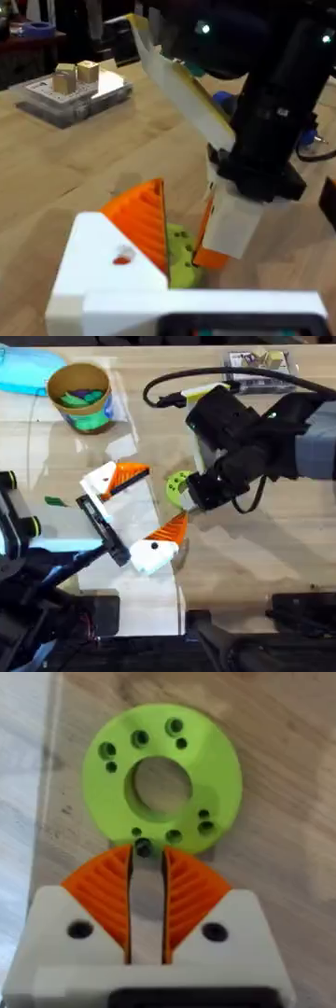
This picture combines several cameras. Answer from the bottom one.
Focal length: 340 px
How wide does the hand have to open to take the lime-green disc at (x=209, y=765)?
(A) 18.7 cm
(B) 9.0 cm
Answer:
(B)
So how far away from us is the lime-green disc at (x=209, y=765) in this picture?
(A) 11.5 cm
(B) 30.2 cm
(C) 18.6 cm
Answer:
(C)
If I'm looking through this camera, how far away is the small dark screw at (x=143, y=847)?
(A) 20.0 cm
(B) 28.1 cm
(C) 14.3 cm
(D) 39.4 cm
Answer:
(A)
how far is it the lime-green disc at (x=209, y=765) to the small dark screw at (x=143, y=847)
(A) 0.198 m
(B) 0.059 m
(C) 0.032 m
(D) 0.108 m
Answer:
(B)
